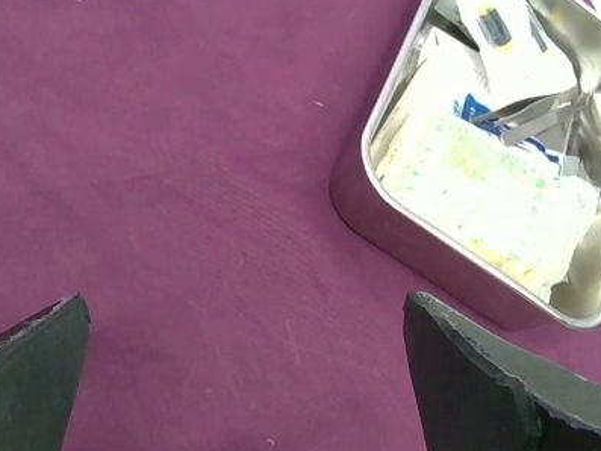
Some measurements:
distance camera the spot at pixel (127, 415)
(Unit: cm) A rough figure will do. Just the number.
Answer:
23
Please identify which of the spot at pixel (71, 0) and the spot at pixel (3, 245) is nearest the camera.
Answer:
spot at pixel (3, 245)
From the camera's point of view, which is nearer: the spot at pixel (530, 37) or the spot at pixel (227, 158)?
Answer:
spot at pixel (227, 158)
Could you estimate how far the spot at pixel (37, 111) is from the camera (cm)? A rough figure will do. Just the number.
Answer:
25
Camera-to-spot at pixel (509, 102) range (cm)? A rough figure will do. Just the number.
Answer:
38
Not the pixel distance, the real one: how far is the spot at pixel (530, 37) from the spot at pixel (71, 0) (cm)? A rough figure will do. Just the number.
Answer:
28
